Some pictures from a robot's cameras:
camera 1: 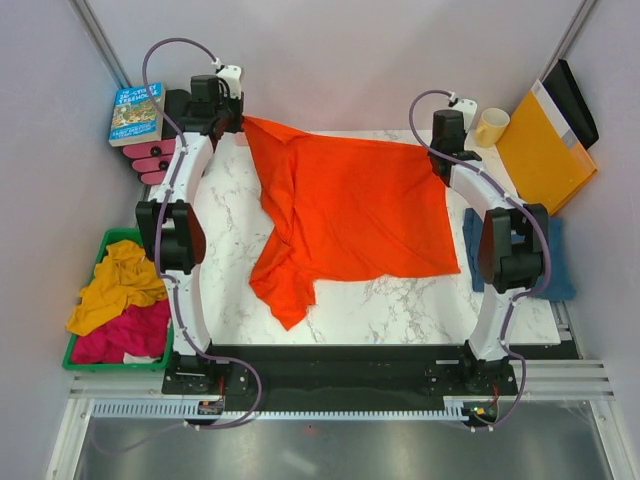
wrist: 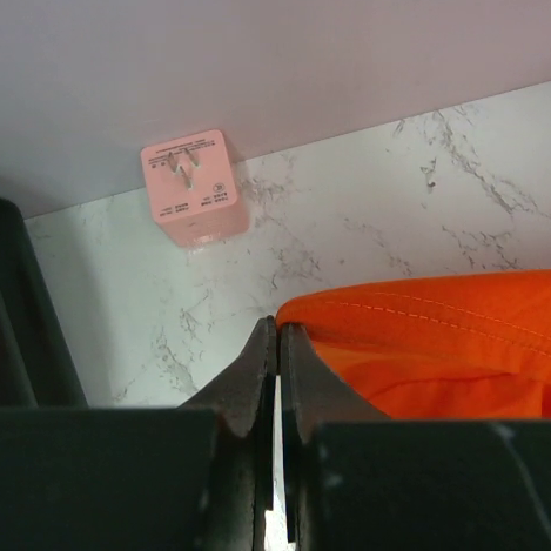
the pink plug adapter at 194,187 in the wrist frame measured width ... 0.06 m
